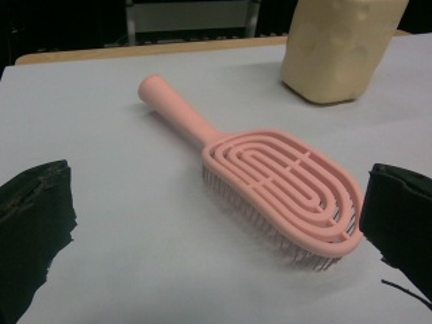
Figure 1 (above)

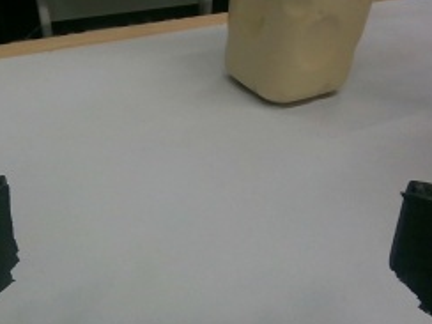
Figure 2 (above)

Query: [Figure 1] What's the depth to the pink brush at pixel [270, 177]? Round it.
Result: 0.19 meters
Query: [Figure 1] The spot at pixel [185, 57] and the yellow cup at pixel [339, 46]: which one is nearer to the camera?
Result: the yellow cup at pixel [339, 46]
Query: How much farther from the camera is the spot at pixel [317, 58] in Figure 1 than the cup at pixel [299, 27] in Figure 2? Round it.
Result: 0.04 meters
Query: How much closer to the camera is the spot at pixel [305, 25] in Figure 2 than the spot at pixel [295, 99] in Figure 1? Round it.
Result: 0.08 meters
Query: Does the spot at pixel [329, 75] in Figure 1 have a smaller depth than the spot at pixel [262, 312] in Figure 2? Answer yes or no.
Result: no
